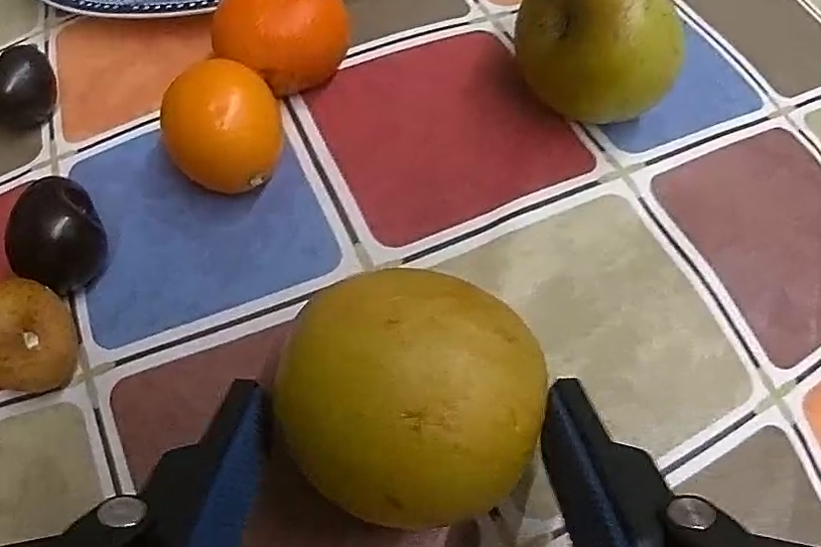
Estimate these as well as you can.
Suppose the right arm holds the small brown fruit at pixel (23, 334) and the left arm holds the green pear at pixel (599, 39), each across its width. Which arm has its fingers farther apart, right arm or left arm?
=> left arm
A robot ignoring depth compares the image sizes of the green pear and the big yellow fruit at pixel (409, 389). Would it underestimate or overestimate the true size of the big yellow fruit at pixel (409, 389) relative to the green pear?
=> overestimate
Does a push to the left in the image carry the big yellow fruit at pixel (409, 389) toward or away from the green pear?
=> away from
Is this statement true or false: the green pear is smaller than the small brown fruit at pixel (23, 334) in real life?
=> false
Would the green pear need a longer hook than the big yellow fruit at pixel (409, 389) to pull it in to the camera?
=> yes
Suppose the green pear stays put and the big yellow fruit at pixel (409, 389) is blown away from it. Would the big yellow fruit at pixel (409, 389) drift to the right in the photo?
=> no
